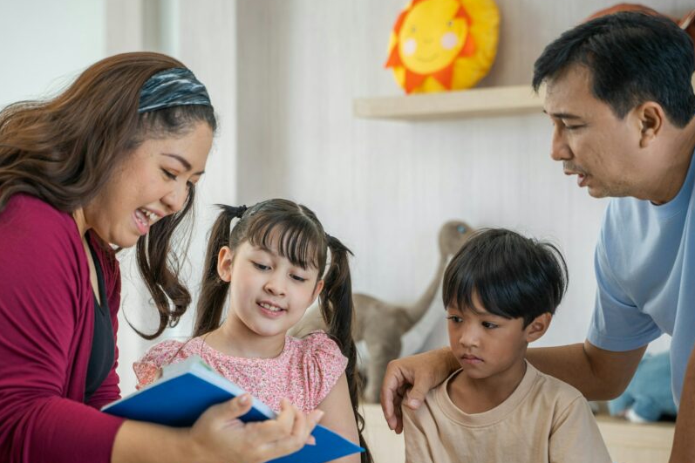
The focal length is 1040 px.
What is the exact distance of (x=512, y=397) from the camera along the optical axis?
5.65 feet

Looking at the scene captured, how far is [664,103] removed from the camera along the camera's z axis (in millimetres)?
1606

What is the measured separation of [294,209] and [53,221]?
66 centimetres

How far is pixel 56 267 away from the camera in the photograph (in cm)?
124

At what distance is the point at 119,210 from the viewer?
1.38 metres

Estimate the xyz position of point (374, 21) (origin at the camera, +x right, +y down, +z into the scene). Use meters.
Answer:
(0.09, -0.68, 3.36)

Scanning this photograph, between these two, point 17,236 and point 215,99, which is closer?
point 17,236

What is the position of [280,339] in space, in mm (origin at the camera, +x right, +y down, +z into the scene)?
(-120, 194, 1852)

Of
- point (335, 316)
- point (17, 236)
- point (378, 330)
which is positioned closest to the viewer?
point (17, 236)

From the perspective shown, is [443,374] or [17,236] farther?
[443,374]

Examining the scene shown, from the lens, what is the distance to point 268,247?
181cm

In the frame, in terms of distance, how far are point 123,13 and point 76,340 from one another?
2430 mm

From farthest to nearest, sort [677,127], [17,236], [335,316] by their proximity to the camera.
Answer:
[335,316], [677,127], [17,236]

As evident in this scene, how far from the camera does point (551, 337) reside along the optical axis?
3.04m

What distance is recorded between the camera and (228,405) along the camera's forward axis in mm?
1118

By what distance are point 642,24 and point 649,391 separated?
1.34 metres

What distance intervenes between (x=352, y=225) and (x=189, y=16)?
89 centimetres

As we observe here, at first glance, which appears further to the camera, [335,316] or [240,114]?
[240,114]

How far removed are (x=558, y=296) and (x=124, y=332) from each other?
7.19ft

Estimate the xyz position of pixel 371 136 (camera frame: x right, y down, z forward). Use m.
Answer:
(0.08, -0.31, 3.38)

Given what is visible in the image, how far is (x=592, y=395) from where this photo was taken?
2.05 meters

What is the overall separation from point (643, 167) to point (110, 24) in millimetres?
2378

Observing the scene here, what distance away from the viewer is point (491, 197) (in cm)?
315
